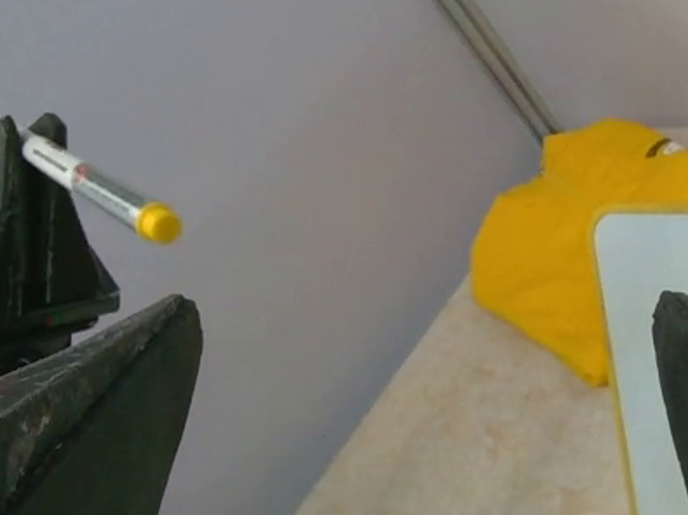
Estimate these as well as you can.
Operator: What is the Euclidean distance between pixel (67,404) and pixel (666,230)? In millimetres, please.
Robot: 384
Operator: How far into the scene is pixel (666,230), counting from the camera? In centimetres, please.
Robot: 41.6
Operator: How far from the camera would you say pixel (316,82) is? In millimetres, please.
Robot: 888
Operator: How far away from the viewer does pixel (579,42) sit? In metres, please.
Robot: 0.878
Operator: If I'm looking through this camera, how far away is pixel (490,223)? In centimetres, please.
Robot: 86.4
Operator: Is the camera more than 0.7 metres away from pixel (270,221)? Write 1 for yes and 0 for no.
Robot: 1
